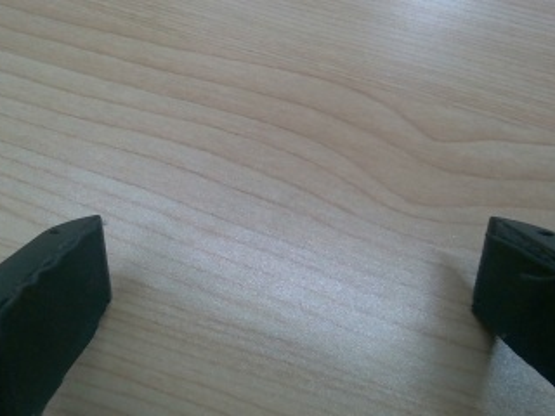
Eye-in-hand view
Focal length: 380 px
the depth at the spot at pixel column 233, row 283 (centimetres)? 9.7 centimetres
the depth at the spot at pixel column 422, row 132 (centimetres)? 12.1 centimetres
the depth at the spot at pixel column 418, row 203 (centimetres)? 11.0 centimetres
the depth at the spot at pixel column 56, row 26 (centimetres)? 13.7 centimetres
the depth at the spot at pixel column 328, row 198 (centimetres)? 10.9 centimetres
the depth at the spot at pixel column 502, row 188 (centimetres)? 11.3 centimetres
